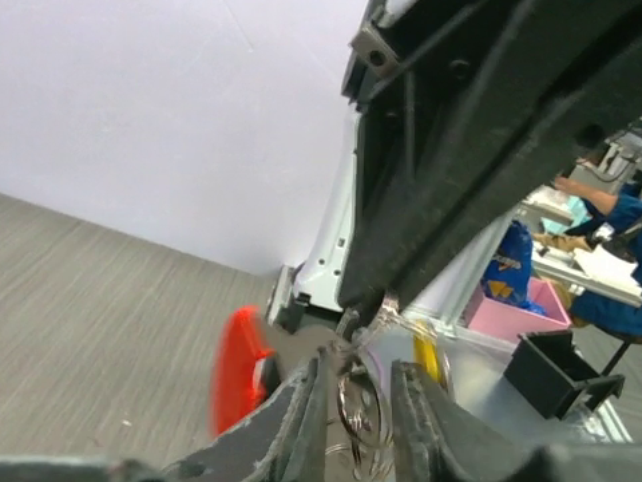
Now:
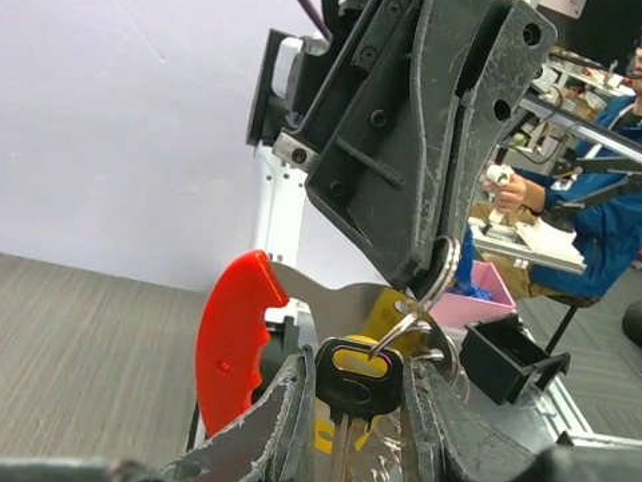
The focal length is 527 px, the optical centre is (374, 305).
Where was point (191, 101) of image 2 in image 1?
[273, 89]
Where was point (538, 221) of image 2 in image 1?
[597, 248]
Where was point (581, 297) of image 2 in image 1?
[635, 334]
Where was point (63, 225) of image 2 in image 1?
[140, 199]
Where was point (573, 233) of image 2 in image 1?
[633, 263]
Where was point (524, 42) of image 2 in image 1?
moved
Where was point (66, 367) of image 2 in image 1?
[130, 326]
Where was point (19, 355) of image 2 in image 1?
[89, 310]
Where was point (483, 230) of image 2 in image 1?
[540, 253]
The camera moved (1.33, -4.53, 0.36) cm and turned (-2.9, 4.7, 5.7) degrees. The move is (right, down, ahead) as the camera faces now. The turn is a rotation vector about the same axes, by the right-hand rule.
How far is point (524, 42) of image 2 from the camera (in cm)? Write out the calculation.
Same point in image 1: it moved, so can't triangulate
Depth by eye ≈ 18.6 cm
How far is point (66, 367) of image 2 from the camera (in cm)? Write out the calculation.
Same point in image 1: (130, 326)
Lens distortion: small
Corrected for the turn = (130, 326) rotated by (2.9, -4.7, -5.7) degrees = (78, 327)
Shift in y = 327 − 367 = -40 px
Pixels from centre = 327 − 305 = 22 px
Depth = (focal length × move down − pixels from centre × move ahead) / shift = (527 × (-4.53) − 22 × 0.36) / (-40) = (-2387.31 − 7.92) / (-40) = -2395.23 / (-40) = 59.9 cm
